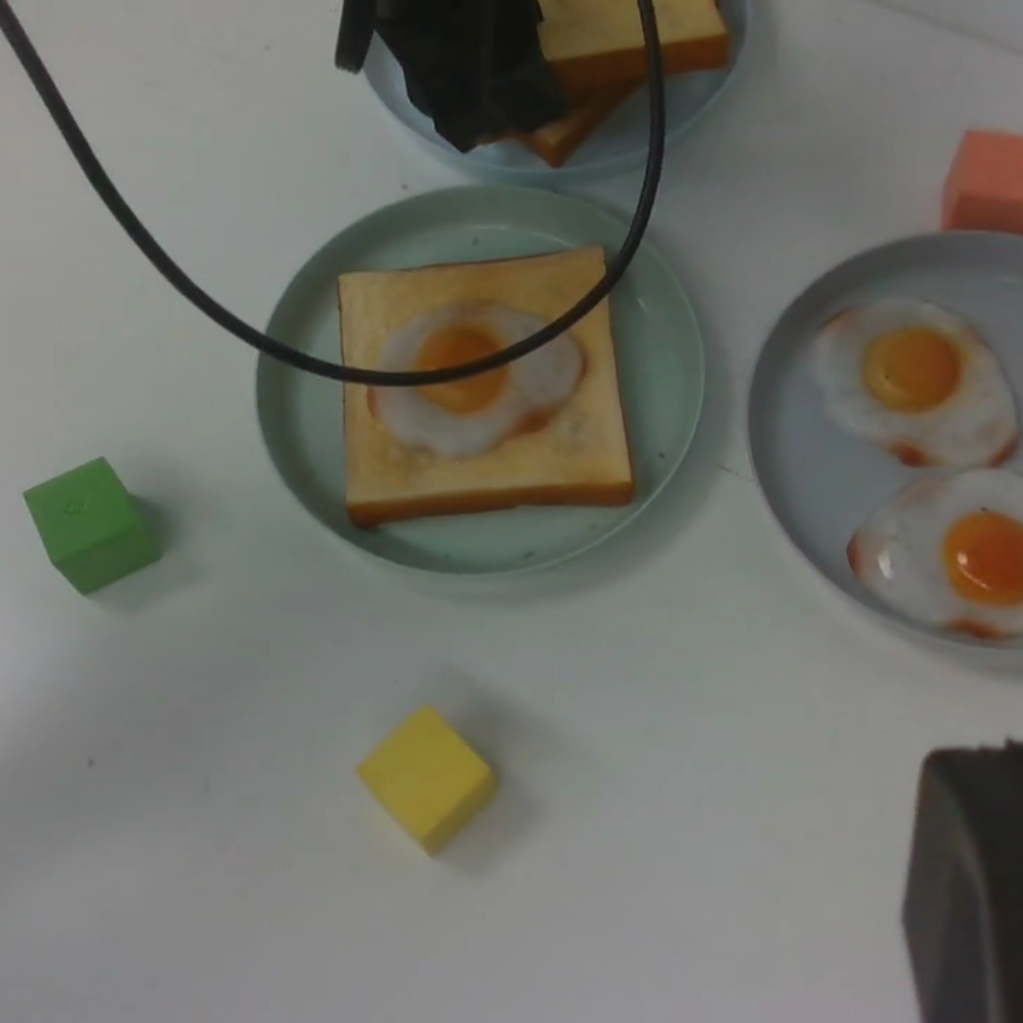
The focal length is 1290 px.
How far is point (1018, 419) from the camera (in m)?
0.529
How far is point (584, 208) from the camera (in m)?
0.565
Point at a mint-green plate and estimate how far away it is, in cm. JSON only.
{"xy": [459, 225], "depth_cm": 57.6}
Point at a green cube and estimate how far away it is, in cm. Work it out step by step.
Position in the image: (100, 542)
Opposite edges: (65, 473), (118, 579)
Size in pixels = sqrt((118 - 65)^2 + (579 - 473)^2) = 119 px
Real size: about 4.7 cm
Distance = focal length * real size / size in pixels = 1290 * 4.7 / 119 = 50.9 cm
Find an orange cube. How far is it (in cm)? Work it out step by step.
Position in the image: (996, 189)
Opposite edges: (993, 230), (1002, 133)
Size in pixels = sqrt((1002 - 993)^2 + (230 - 133)^2) = 97 px
Real size: about 4.1 cm
Distance = focal length * real size / size in pixels = 1290 * 4.1 / 97 = 54.5 cm
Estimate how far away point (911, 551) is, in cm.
50.3
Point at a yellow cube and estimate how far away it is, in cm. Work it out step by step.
Position in the image: (422, 772)
Opposite edges: (386, 738), (468, 819)
Size in pixels = sqrt((468 - 386)^2 + (819 - 738)^2) = 115 px
Real size: about 4.1 cm
Distance = focal length * real size / size in pixels = 1290 * 4.1 / 115 = 46.0 cm
